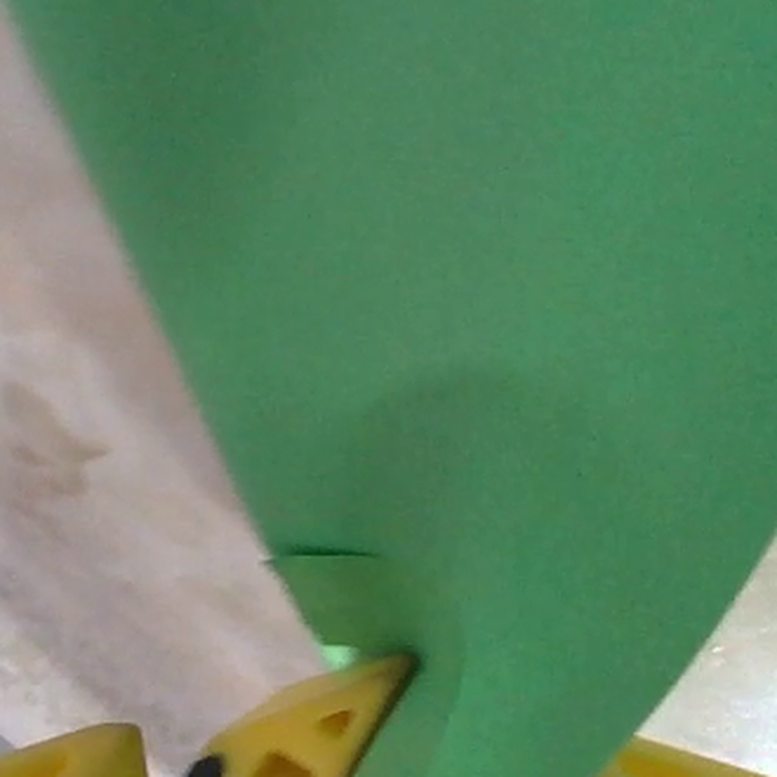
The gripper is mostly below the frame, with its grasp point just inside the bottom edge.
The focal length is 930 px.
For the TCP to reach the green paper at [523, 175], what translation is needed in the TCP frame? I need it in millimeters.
right 16, up 56 and forward 18
